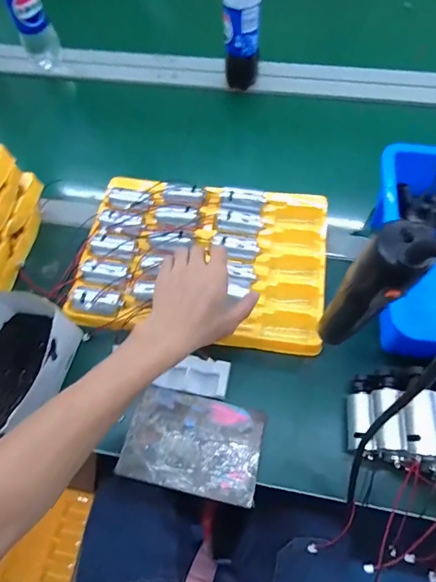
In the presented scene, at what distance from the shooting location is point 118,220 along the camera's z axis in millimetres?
541

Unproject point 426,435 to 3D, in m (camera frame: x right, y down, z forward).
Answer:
(0.189, 0.131, 0.350)

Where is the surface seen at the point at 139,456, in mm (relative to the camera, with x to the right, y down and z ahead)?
(-85, 181, 423)

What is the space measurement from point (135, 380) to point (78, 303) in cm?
19.7

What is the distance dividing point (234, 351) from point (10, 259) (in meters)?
0.339

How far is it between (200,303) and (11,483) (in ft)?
0.680

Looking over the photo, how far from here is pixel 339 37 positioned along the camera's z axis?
108.0 cm

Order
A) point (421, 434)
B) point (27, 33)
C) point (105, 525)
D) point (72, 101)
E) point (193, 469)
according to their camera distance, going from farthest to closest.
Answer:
point (72, 101) > point (27, 33) > point (105, 525) > point (193, 469) > point (421, 434)

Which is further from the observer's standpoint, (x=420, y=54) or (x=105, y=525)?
(x=420, y=54)

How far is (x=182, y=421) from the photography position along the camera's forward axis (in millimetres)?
438

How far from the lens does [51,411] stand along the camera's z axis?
312 millimetres

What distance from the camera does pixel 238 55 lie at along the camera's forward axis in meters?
0.647

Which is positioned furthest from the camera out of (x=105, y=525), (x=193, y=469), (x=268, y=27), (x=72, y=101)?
(x=268, y=27)

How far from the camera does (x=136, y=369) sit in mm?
333

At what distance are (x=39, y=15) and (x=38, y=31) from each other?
5.1cm

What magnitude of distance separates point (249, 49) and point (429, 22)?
2.288ft

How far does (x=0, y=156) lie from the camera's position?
49.1 centimetres

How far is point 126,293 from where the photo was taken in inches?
19.83

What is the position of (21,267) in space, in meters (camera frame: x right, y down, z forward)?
(-0.284, -0.034, 0.558)

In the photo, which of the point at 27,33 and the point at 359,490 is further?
the point at 27,33

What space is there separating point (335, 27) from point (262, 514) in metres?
1.192

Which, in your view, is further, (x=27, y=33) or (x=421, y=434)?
(x=27, y=33)

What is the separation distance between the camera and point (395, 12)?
1021 millimetres
